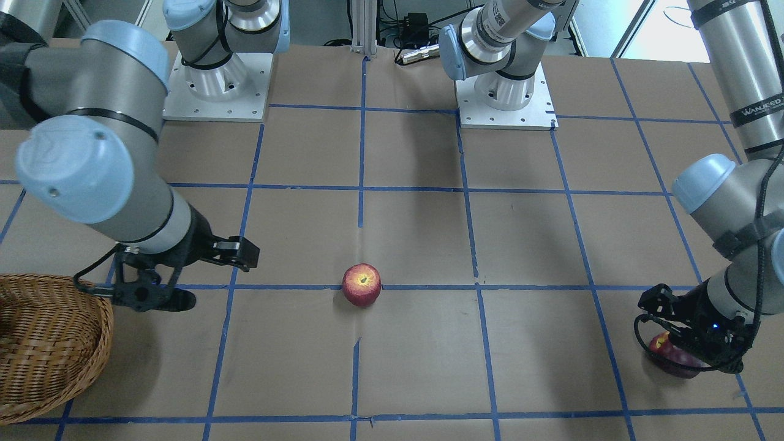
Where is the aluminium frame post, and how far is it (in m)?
(364, 13), 1.092 m
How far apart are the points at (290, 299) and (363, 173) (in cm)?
33.5
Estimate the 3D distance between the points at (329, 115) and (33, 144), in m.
0.792
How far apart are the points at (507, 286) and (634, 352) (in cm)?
26.1
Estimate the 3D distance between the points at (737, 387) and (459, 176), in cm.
67.0
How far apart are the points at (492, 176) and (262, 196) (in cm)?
52.8
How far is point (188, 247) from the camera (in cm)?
47.3
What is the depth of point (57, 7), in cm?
45.5
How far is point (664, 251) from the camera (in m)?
0.930
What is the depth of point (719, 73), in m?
0.583
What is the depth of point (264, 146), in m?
1.027
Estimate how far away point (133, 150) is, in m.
0.366
